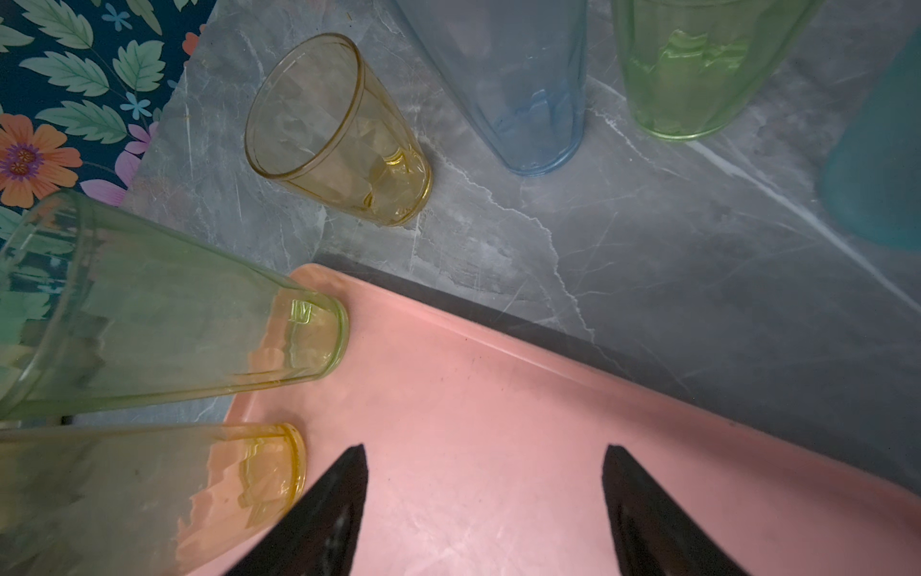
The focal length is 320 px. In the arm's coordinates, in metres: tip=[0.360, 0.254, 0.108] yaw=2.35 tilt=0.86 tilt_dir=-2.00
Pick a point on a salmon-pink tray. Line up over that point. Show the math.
Salmon-pink tray: at (498, 399)
Spot straight below the gripper: (542, 430)
Offset right in the picture ≈ -0.024 m
Offset up in the picture ≈ 0.014 m
Picture right, in the arm's axes = (cos(yaw), sin(yaw)) = (cos(2.35), sin(2.35)) = (-0.703, 0.711)
Picture up, in the arm's axes = (-sin(yaw), cos(yaw)) = (-0.711, -0.703)
Move = offset right × picture right + offset up × picture up = -0.024 × (-0.703, 0.711) + 0.014 × (-0.711, -0.703) = (0.007, -0.027) m
Target = tip + move = (0.360, 0.254) + (0.007, -0.027) = (0.367, 0.227) m
Length of the move = √(0.007² + (-0.027)²) = 0.028 m
Lined up to begin with (within 0.02 m)? 0.028 ≥ 0.02, so no
